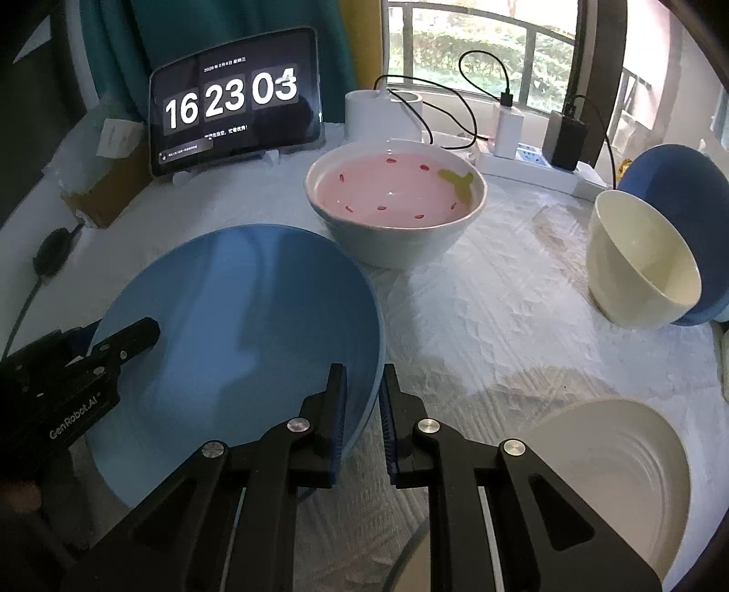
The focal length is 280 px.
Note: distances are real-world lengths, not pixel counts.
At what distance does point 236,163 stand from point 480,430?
1.229 ft

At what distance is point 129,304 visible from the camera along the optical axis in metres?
0.15

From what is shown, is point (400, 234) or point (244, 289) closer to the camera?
point (400, 234)

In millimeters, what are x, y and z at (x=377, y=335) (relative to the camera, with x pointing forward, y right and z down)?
(124, 8, 17)

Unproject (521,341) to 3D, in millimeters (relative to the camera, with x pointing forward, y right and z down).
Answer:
(155, 102, 28)

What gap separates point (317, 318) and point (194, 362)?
0.274 ft

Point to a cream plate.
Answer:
[606, 477]

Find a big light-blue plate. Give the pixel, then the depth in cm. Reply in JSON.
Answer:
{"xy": [227, 328], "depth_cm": 16.1}

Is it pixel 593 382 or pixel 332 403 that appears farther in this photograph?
pixel 593 382

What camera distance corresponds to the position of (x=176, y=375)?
14.1cm

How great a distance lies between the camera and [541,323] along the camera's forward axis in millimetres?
161

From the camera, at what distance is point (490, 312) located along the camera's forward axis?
169mm

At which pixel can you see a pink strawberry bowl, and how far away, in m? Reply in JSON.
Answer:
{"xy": [393, 205], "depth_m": 0.224}

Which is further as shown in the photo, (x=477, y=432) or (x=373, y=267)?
(x=373, y=267)

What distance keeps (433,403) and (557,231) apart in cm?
20.7

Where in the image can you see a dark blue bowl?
[684, 191]

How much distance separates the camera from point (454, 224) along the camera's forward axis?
137 millimetres

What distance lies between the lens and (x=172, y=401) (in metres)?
0.13

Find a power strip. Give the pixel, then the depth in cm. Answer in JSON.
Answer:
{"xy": [538, 168], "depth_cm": 24.9}

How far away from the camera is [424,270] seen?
19.2 centimetres

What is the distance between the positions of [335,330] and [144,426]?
0.13 meters

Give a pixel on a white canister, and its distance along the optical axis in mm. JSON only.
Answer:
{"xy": [382, 114], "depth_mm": 262}

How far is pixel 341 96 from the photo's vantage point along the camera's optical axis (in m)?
0.30
